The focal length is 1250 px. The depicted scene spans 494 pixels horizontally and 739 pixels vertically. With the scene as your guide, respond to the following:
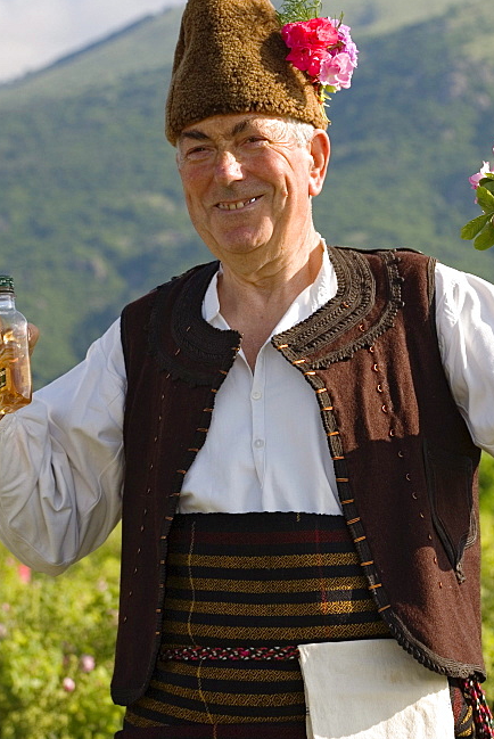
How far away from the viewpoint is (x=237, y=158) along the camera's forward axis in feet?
8.61

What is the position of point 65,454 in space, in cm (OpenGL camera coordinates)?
(-40, -19, -281)

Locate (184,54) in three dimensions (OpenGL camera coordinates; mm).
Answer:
(-139, 704, -2755)

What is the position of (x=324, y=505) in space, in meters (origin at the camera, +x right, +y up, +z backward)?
(0.15, -0.26, -2.46)

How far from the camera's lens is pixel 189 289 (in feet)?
9.51

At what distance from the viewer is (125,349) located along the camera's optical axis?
2.88 meters

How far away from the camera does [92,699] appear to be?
4440 mm

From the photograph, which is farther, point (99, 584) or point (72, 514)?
point (99, 584)

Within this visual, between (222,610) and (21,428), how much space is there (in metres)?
0.59

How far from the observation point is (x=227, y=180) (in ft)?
8.46

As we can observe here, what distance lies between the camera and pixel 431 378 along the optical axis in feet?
8.26

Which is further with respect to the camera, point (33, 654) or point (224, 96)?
point (33, 654)

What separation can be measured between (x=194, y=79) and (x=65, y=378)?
74cm

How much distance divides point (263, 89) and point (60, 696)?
263 cm

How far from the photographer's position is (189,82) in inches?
105

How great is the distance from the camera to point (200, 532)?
2552 millimetres

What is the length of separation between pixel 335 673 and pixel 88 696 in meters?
2.26

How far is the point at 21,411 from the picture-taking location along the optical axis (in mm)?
2731

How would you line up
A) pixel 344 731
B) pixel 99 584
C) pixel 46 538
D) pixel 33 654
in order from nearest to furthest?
pixel 344 731
pixel 46 538
pixel 33 654
pixel 99 584

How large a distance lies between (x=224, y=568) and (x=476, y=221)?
0.84 metres

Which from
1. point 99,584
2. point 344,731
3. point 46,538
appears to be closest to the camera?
point 344,731

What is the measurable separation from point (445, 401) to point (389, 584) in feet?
1.28
